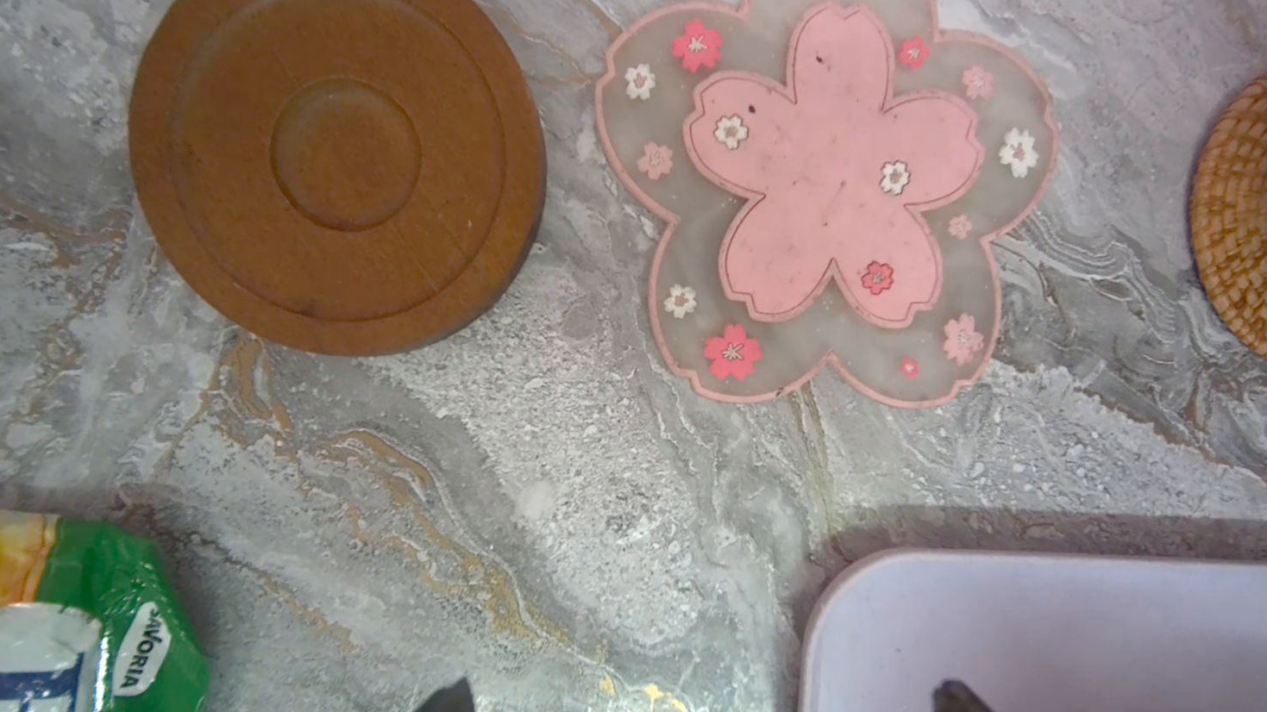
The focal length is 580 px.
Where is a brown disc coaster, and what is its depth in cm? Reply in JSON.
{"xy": [340, 143], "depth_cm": 16.8}
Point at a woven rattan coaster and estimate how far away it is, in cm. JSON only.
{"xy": [1259, 232], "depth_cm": 21.0}
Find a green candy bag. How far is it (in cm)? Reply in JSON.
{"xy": [15, 707], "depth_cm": 14.8}
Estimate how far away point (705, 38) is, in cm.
18.5
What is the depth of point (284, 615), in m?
0.176
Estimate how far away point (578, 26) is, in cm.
18.2
